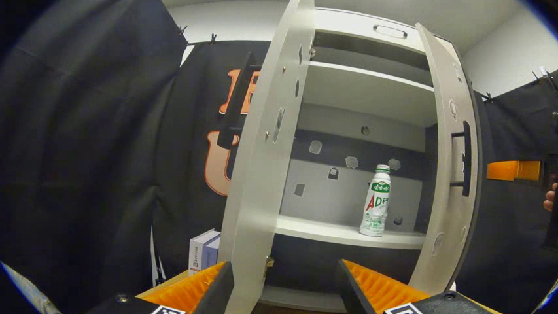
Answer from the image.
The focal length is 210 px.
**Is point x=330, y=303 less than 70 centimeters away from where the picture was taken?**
yes

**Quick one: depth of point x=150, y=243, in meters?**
0.797 meters

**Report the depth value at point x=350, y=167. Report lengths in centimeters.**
68.8 centimeters

